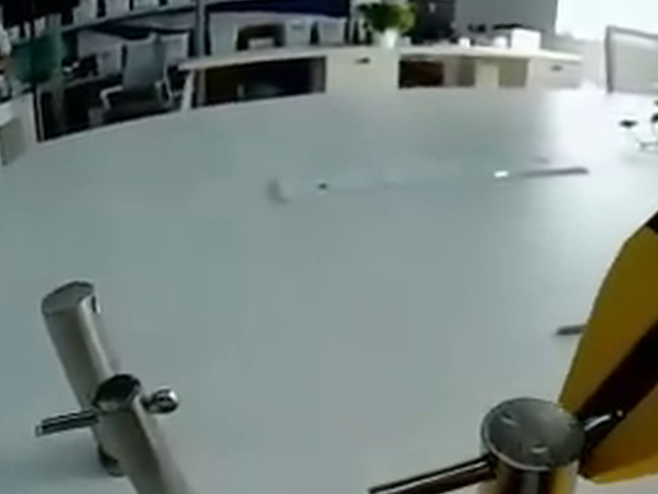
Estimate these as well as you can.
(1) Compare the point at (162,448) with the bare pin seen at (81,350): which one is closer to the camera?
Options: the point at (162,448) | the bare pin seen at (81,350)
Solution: the point at (162,448)
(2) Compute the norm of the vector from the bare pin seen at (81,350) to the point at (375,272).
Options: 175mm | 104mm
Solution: 175mm
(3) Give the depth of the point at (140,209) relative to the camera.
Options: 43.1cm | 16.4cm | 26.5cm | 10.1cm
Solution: 43.1cm
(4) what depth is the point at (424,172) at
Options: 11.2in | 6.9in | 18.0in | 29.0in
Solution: 18.0in
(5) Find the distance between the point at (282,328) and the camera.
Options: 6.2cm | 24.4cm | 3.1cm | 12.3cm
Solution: 24.4cm
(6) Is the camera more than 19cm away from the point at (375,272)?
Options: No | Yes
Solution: Yes
